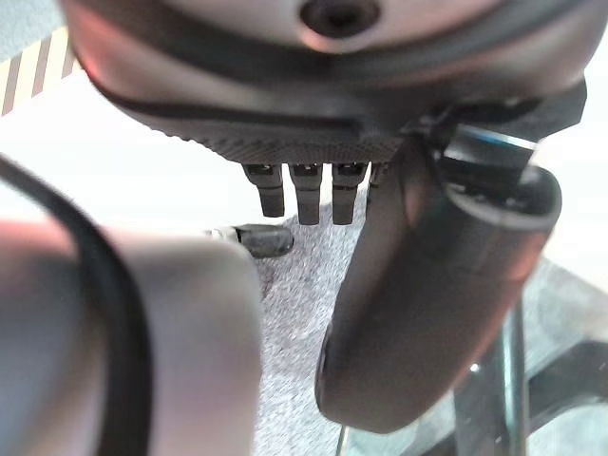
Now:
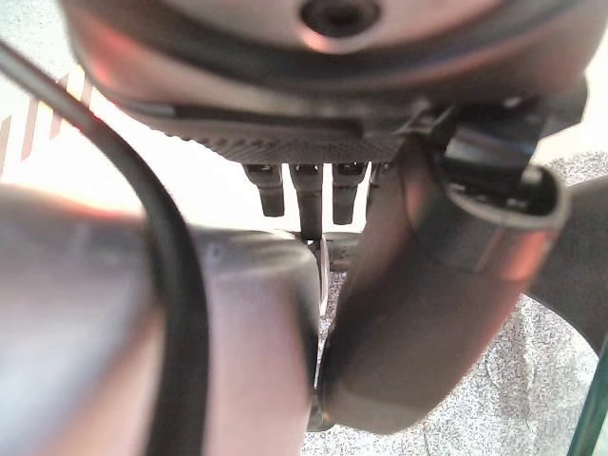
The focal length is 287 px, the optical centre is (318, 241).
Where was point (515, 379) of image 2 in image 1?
hidden
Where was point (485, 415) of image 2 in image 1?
hidden
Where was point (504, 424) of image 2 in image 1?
hidden
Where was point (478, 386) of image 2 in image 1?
hidden
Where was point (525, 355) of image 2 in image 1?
hidden
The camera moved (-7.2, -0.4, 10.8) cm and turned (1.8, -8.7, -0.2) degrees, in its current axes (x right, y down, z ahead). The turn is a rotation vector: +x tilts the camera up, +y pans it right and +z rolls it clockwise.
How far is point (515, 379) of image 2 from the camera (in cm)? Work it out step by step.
In image 1: hidden, so can't triangulate
Estimated depth ~ 52.7 cm
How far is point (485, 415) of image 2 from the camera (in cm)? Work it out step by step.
In image 1: hidden, so can't triangulate
Estimated depth ~ 52.4 cm
